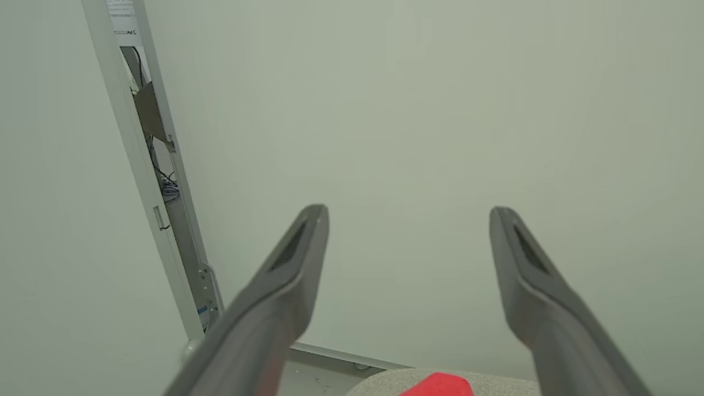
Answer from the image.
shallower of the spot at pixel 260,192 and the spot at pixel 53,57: spot at pixel 53,57
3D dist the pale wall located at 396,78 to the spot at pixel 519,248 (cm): 50.7
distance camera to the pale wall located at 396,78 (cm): 55.8
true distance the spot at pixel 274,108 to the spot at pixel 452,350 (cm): 49.6
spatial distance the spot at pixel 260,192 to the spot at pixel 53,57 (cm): 35.7
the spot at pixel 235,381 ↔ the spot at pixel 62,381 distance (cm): 53.4
